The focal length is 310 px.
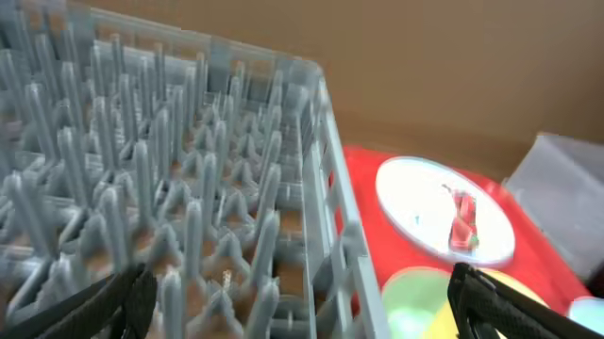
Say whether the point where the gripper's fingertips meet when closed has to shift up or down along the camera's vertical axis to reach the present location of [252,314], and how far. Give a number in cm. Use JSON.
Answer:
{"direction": "down", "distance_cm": 5.7}

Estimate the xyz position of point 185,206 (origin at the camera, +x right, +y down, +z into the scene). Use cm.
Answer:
(-11.5, 3.6, 30.1)

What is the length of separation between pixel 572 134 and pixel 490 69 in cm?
30.5

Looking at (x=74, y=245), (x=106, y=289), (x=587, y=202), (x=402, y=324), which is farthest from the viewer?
(x=587, y=202)

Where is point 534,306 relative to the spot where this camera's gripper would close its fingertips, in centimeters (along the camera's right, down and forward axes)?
(5.1, -0.5, -3.0)

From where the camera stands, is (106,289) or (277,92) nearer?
(106,289)

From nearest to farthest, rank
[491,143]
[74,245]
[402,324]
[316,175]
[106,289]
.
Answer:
[106,289] → [74,245] → [402,324] → [316,175] → [491,143]

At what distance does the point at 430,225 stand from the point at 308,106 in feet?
0.755

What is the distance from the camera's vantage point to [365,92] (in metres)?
0.623

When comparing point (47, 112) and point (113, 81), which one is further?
point (113, 81)

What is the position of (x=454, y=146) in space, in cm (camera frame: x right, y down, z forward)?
(30.3, -4.8, 60.7)

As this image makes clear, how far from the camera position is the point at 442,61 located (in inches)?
23.20

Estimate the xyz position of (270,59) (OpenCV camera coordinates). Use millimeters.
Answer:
(-47, -163, 448)

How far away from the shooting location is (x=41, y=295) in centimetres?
19.8

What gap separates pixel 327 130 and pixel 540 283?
31.2cm

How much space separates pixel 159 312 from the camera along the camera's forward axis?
21.9cm

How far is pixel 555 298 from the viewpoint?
344 millimetres

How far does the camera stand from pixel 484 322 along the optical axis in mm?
78

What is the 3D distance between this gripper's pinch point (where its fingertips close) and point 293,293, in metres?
0.189

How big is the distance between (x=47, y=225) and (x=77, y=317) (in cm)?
19.3

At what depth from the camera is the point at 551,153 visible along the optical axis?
432 mm

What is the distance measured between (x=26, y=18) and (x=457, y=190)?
61.6 cm

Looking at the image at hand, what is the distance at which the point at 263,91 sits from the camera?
477 millimetres

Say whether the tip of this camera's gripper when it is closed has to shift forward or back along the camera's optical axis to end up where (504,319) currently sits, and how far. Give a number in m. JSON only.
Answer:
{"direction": "back", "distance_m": 0.026}

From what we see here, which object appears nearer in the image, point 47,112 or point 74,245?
point 74,245

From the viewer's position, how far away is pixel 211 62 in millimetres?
448
